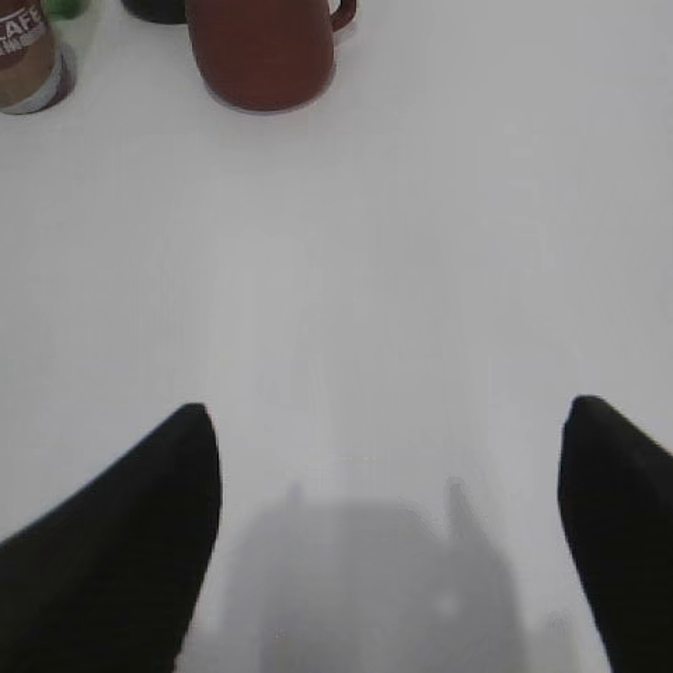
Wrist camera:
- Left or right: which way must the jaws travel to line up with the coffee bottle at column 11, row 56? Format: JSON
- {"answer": "left"}
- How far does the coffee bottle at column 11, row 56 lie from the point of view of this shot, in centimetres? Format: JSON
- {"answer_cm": 33.3}
